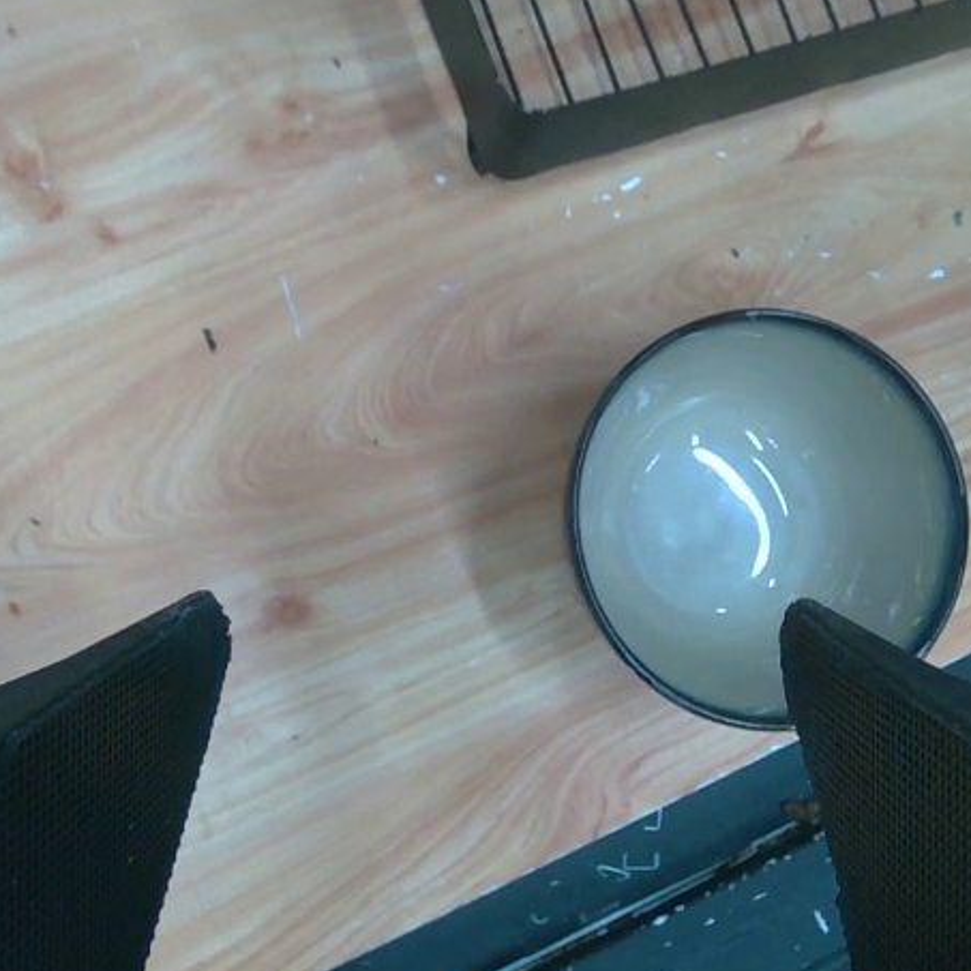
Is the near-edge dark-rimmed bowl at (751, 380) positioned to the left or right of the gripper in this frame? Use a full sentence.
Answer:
Compared with the jaws, the near-edge dark-rimmed bowl at (751, 380) is off to the right.
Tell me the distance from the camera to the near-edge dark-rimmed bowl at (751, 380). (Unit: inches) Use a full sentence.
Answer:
Seen from the camera, the near-edge dark-rimmed bowl at (751, 380) lies at a depth of 11.8 in.
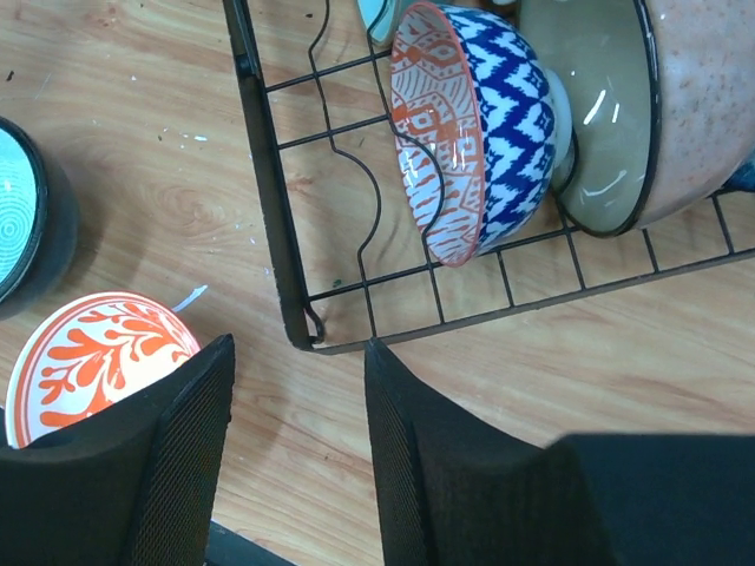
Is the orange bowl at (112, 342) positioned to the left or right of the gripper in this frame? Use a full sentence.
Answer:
Compared with the jaws, the orange bowl at (112, 342) is off to the left.
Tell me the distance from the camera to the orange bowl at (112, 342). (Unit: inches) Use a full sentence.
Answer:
Seen from the camera, the orange bowl at (112, 342) lies at a depth of 11.6 in.
